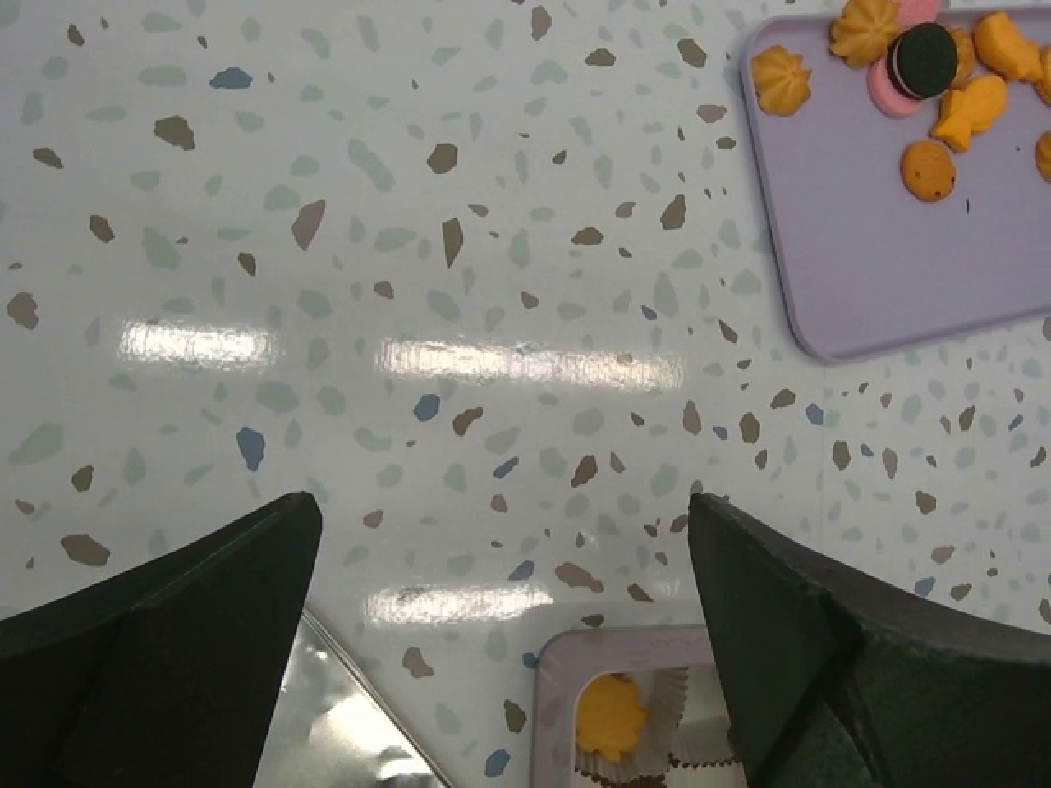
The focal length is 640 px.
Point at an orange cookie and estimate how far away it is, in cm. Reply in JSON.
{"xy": [928, 171], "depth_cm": 43.0}
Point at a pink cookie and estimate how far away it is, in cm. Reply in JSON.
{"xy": [895, 105], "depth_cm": 42.1}
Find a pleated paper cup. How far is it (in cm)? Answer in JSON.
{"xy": [662, 688], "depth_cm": 34.8}
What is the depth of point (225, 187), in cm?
31.4
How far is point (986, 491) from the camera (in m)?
0.447
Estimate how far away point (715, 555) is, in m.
0.128
